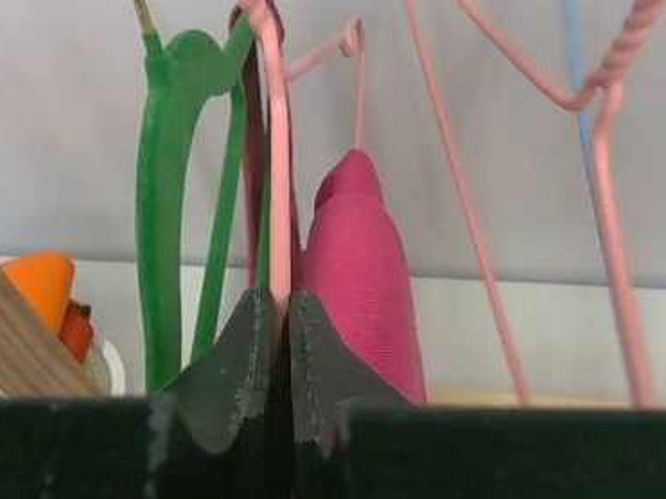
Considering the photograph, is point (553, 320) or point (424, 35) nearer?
point (424, 35)

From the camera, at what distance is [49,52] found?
0.531 meters

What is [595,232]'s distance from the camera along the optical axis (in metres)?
0.648

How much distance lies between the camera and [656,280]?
0.693m

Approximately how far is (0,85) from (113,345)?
0.259 meters

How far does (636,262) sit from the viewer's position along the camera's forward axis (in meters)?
0.671

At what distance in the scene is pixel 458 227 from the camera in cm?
65.3

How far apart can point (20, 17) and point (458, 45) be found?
1.078 feet

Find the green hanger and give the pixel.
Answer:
(175, 130)

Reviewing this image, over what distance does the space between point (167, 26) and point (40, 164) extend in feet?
0.799

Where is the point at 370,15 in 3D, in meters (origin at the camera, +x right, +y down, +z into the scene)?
(0.024, -0.160, 0.461)

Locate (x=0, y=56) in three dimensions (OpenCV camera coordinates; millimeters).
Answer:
(-273, -159, 537)

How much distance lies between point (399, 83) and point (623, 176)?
0.207 m

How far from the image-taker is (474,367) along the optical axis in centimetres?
65.4

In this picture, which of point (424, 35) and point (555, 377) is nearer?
point (424, 35)

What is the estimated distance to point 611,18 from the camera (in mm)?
450

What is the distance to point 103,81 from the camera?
55.7 cm
